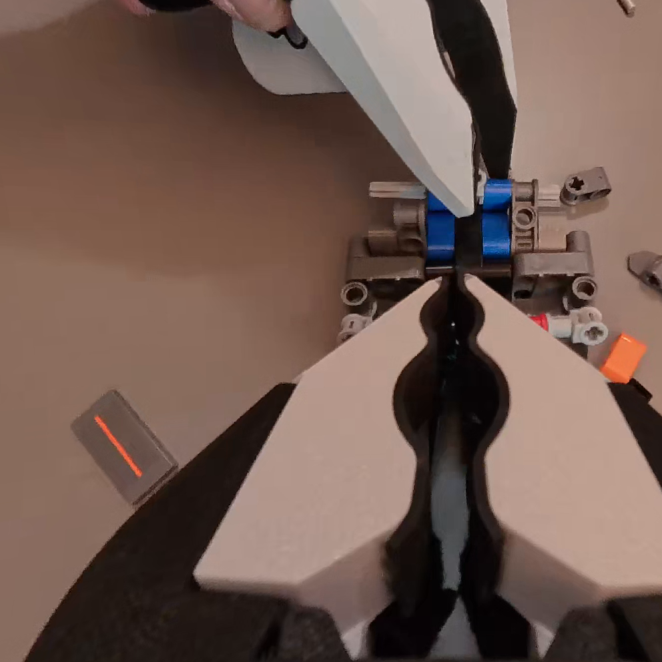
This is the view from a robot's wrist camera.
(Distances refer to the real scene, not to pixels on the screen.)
**Checking: how far is point x=583, y=463 from point x=352, y=633?**
4.0 centimeters

**How far off is point x=562, y=406 from point x=98, y=576?**
6.8 centimeters

**What's the camera's distance to point x=98, y=576?**
7.2 centimeters

